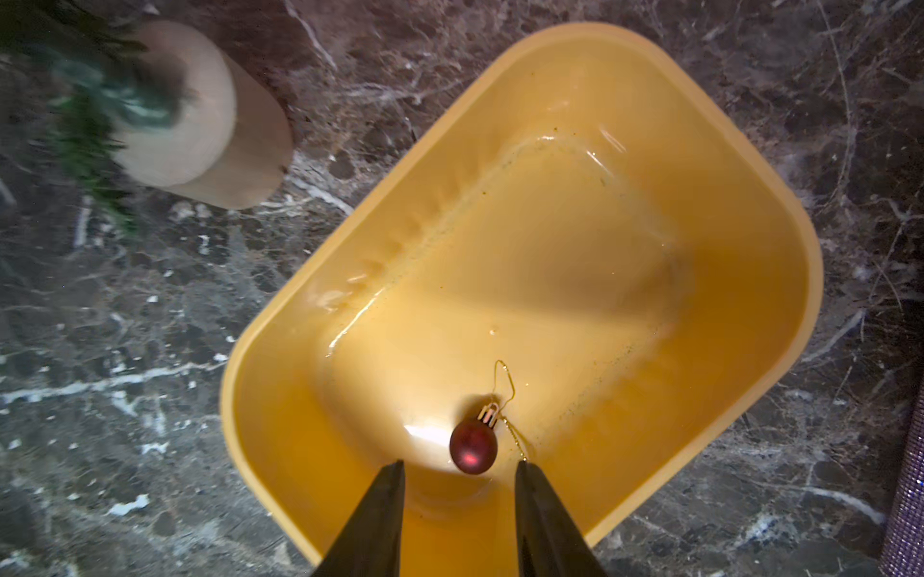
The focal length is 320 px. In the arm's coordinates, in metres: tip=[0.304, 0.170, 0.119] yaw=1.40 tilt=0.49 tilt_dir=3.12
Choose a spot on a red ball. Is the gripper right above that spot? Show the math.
Red ball: pixel (473, 441)
Going straight down, the gripper lands at: (473, 388)
Offset right in the image ≈ 0.001 m
Offset up in the image ≈ -0.022 m
Image right, in the arm's axes = (cos(yaw), sin(yaw)) = (cos(1.40), sin(1.40)) = (0.170, 0.985)
Image up, in the arm's axes = (-sin(yaw), cos(yaw)) = (-0.985, 0.170)
Move = offset right × image right + offset up × image up = 0.001 × (0.170, 0.985) + (-0.022) × (-0.985, 0.170) = (0.022, -0.003) m
Target = tip + move = (0.304, 0.170) + (0.022, -0.003) = (0.326, 0.167) m
Distance to move = √(0.022² + (-0.003)²) = 0.022 m
Lined up (within 0.02 m)? 0.022 ≥ 0.02, so no
